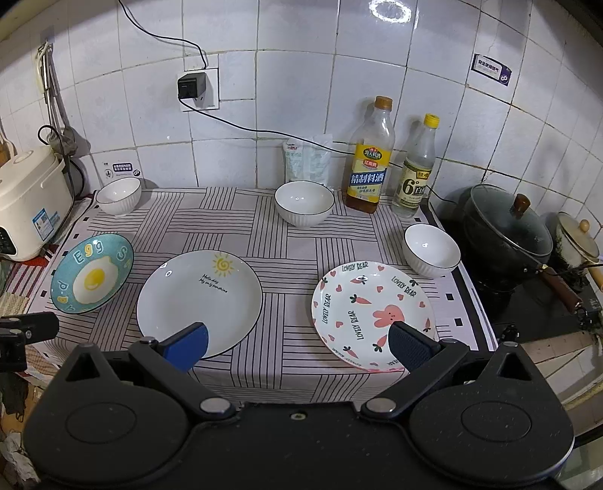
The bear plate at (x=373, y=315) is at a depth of 42.9 centimeters.
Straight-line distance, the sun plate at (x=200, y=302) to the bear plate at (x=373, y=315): 27.8 centimeters.
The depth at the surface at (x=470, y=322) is 43.4 centimeters.
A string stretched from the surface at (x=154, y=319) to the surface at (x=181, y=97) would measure 39.9 centimeters.
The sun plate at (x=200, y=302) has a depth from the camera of 42.8 centimeters.
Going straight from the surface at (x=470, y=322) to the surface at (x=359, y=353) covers 23.5 centimeters.
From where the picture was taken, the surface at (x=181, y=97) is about 42.7 centimeters away.
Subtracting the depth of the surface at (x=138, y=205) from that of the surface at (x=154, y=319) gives -21.2 centimeters.
